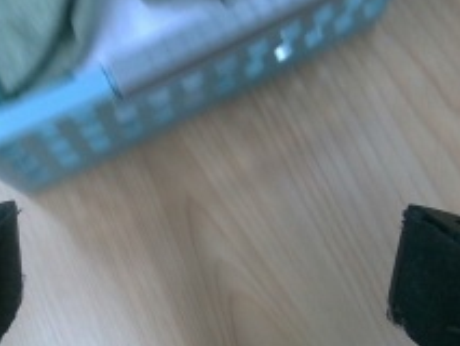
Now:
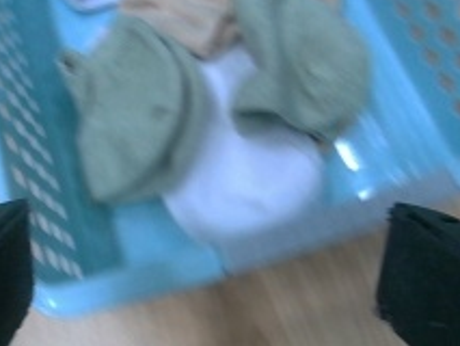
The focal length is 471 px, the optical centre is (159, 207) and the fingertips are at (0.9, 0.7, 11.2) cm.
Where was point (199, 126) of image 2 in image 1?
out of view
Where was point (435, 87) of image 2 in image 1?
out of view
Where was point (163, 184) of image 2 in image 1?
[70, 59]
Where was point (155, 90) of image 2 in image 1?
out of view
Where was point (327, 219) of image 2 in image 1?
[212, 18]
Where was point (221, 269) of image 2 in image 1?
[111, 88]
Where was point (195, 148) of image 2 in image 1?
[96, 15]
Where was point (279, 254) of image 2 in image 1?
[167, 60]
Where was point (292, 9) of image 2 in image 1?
out of view
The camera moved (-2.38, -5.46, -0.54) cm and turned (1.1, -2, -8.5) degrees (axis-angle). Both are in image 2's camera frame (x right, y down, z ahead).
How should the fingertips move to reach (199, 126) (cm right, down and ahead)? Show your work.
Same point in image 1: out of view, so can't triangulate
Depth: about 20.2 cm
Right of the camera = (x - centre x) * depth / focal length = (199 - 159) * 20.2 / 471 = 1.7 cm
Down from the camera = (y - centre y) * depth / focal length = (126 - 207) * 20.2 / 471 = -3.5 cm
Offset = (right, down, depth) - fingertips = (1.7, -3.5, 20.2) - (0.9, 0.7, 11.2) = (0.8, -4.2, 9.0) cm
Would the fingertips close on that exact spot? no
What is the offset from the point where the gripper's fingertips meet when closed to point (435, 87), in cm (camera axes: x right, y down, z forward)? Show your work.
Same point in image 1: out of view, so can't triangulate
Depth: about 22.9 cm
Right of the camera: about 13.6 cm
Down from the camera: about -5.9 cm
Offset = (right, down, depth) - fingertips = (13.6, -5.9, 22.9) - (0.9, 0.7, 11.2) = (12.7, -6.6, 11.7) cm
Would the fingertips close on that exact spot? no
